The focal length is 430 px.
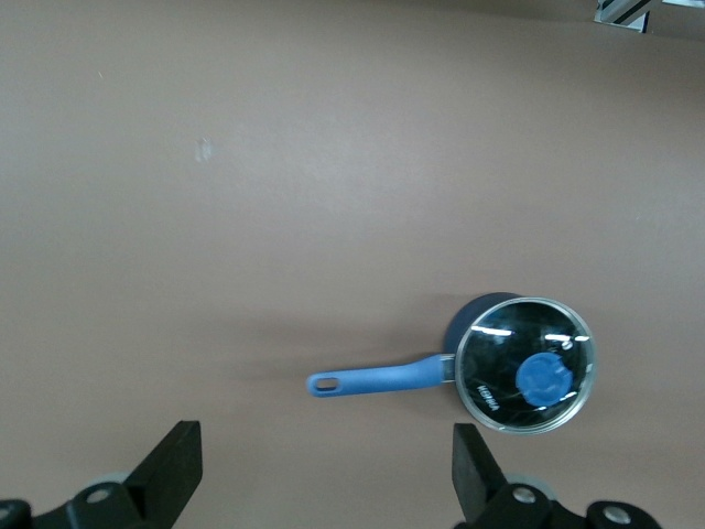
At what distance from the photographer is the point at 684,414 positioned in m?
0.617

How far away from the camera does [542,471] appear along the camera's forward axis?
61.6 centimetres

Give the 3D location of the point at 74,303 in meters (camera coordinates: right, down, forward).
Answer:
(-0.377, 0.046, 0.567)

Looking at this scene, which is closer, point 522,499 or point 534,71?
point 522,499

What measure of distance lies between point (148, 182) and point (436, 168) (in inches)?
15.02

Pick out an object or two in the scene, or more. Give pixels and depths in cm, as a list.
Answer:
- pot (524,363): 46.8 cm
- handle (375,381): 49.1 cm

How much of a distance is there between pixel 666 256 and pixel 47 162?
847 millimetres

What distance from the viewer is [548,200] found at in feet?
1.904

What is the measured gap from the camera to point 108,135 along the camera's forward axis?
550 mm

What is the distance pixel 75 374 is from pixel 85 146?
30.5 cm

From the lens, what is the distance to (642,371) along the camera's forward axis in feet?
1.994

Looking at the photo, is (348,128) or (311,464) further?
(311,464)

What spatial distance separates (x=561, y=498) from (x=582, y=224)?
1.314ft

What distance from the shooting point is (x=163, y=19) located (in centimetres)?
53.9

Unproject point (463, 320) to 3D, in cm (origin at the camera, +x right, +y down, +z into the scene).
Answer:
(13.9, 6.6, 55.4)

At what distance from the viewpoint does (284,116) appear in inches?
21.91

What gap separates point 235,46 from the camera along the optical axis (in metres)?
0.546
